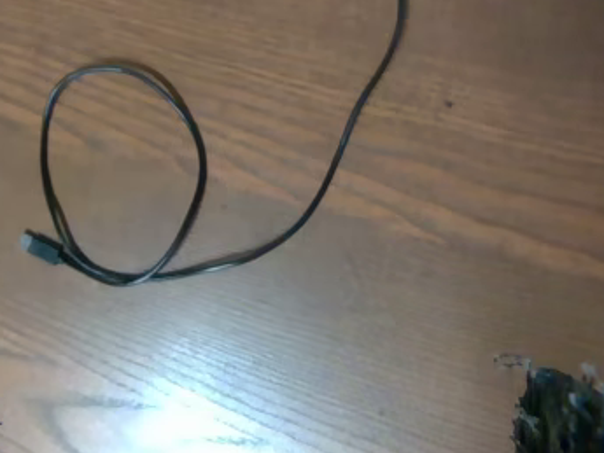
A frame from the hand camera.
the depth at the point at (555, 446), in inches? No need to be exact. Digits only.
4

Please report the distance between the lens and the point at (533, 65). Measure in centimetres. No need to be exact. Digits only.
42

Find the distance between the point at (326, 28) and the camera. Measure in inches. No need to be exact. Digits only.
17

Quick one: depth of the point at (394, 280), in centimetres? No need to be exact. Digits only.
42

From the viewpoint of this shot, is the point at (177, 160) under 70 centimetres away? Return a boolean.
true

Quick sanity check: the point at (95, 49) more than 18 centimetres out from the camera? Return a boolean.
true

